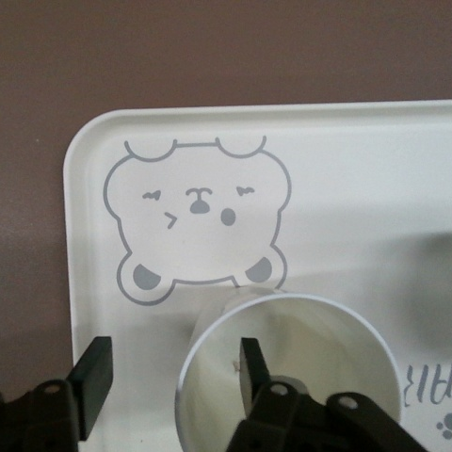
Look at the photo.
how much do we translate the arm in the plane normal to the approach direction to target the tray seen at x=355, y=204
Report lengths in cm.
10.0 cm right and 7.3 cm up
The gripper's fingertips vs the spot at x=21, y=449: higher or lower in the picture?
higher
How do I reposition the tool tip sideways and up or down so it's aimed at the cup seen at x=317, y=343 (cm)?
7.0 cm right and 0.5 cm up
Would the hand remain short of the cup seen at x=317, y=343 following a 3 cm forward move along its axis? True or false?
false
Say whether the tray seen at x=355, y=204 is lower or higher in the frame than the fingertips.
higher
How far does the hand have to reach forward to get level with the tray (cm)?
4.9 cm
